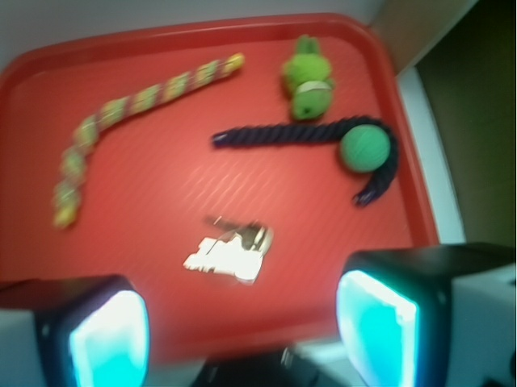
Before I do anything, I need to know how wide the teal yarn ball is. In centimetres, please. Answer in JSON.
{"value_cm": 4.1}
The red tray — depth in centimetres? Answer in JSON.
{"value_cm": 24.1}
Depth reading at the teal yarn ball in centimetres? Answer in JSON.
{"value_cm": 22.2}
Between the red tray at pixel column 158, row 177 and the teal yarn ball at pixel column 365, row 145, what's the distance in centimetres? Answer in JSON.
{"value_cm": 18.3}
